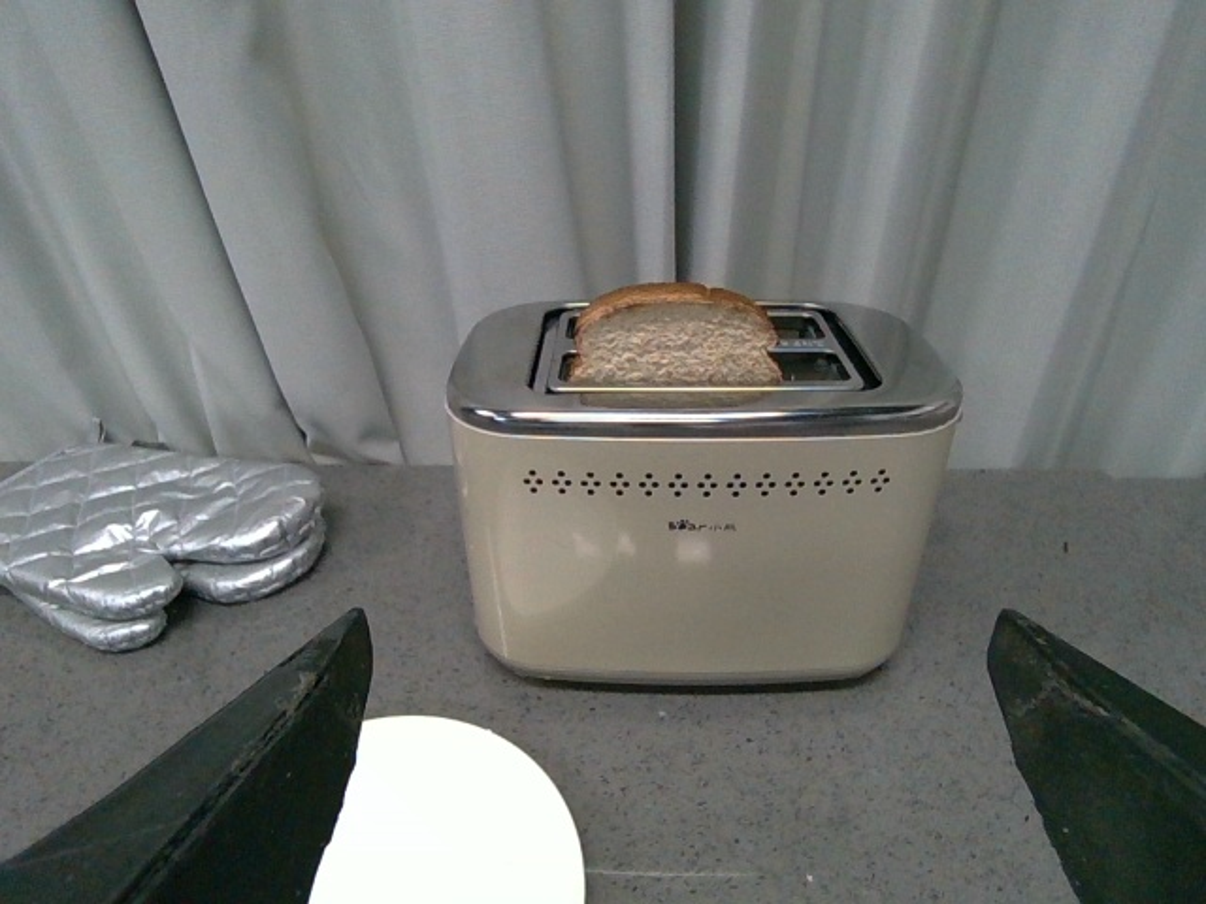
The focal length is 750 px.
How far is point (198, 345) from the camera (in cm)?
59.0
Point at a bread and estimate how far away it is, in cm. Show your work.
Pixel: (677, 336)
Opposite edges: (575, 335), (777, 335)
Span in pixels = 777 - 575 = 202 px
Physical span ~ 9.5 cm
Depth = focal length * physical span / span in pixels = 750 * 9.5 / 202 = 35.3 cm
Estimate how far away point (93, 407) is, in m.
0.636
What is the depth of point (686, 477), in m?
0.346
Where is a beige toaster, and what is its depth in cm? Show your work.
Pixel: (700, 535)
Opposite edges: (458, 493), (936, 496)
Span in pixels = sqrt((936 - 458)**2 + (496 - 493)**2) = 478 px
Physical span ~ 23.5 cm
Depth = focal length * physical span / span in pixels = 750 * 23.5 / 478 = 36.9 cm
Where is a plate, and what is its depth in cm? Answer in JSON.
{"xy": [455, 820], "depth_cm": 36.1}
